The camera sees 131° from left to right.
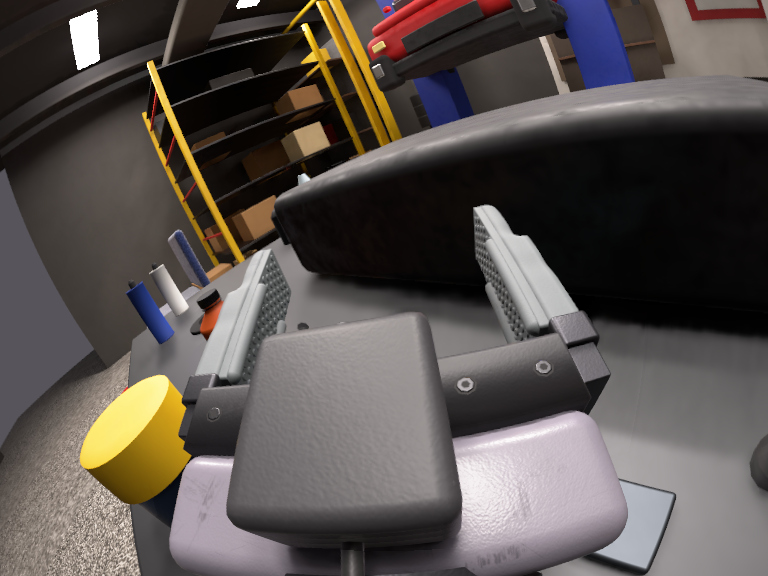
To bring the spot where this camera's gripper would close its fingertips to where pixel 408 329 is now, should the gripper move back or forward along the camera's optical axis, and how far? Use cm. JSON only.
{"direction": "back", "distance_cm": 10.4}

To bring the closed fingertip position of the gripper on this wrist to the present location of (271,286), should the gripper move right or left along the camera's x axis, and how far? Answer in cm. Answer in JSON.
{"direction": "left", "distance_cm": 4.6}

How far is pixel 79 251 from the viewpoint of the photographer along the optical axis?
382.1cm

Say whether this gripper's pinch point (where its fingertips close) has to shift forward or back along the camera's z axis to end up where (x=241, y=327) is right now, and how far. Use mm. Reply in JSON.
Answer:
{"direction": "back", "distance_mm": 45}

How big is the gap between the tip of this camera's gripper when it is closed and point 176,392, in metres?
0.244

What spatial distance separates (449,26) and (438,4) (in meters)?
0.249

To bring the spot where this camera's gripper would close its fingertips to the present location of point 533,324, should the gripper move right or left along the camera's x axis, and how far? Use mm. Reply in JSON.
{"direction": "right", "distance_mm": 47}

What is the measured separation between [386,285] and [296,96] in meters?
4.942

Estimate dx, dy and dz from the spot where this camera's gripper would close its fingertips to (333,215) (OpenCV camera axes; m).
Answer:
(-0.088, -0.115, 0.441)

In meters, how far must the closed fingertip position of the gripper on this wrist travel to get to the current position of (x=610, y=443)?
0.230

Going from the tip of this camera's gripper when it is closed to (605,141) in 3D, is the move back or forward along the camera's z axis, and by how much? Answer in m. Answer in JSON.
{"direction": "forward", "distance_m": 0.075}

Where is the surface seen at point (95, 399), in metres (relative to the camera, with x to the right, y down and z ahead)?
(-3.970, 1.535, 3.220)

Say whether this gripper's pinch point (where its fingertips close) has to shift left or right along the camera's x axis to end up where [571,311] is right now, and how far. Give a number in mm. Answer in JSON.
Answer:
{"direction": "right", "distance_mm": 59}

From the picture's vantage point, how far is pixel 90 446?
0.626 ft

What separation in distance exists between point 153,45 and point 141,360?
5426mm

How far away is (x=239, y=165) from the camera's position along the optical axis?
219.71 inches

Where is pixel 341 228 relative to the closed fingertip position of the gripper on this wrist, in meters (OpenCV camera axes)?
(-0.074, -0.092, 0.448)

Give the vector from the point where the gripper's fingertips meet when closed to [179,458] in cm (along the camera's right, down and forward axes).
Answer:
(-16.7, 16.0, 6.2)

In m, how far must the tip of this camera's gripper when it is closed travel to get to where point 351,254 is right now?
0.481

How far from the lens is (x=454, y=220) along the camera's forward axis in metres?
0.415
